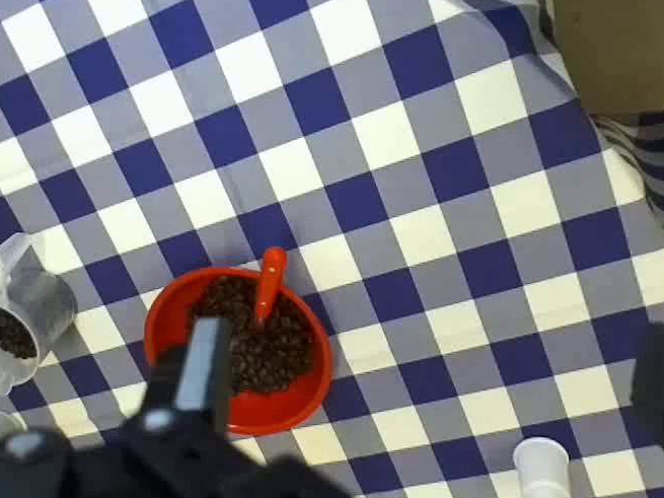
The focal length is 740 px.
### closest to cam between the spot at (283, 445) and the spot at (625, 96)? Reply in plain English.
The spot at (283, 445) is in front.

### What's the range from the camera to the spot at (594, 418) (cm)? Reply in plain English.
Roughly 63.8 centimeters.

### When you look at this photo, can you tell me which of the two, the spot at (415, 433) or the spot at (186, 13), is positioned farther away from the camera that took it? Reply in plain English.
It would be the spot at (415, 433).

### Distance from the spot at (186, 13) to the spot at (201, 126) (cm)? Reply in plain English.
Approximately 8.7 centimeters.

### the spot at (201, 126) further than 34 centimeters from cam
True or false?
true

### Say the depth of the spot at (543, 168). Use cm. Reply in plain English.
It's 56.5 centimeters away.

### Taking depth into account, what's the distance between the spot at (415, 433) and the spot at (543, 168) (cm)? Reply in plain English.
Close to 26.7 centimeters.

